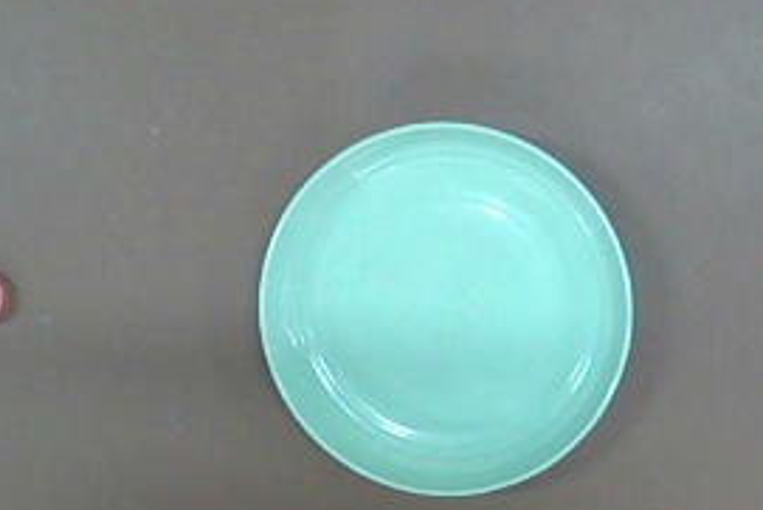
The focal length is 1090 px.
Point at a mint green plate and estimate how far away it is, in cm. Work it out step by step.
Location: (446, 280)
Edge pixels: (260, 309), (632, 309)
Size in pixels = 632 - 260 = 372 px
Physical size: about 19.8 cm
Depth = focal length * physical size / size in pixels = 1090 * 19.8 / 372 = 58.0 cm
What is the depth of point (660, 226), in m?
0.587
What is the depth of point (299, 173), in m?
0.592
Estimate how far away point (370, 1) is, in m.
0.576
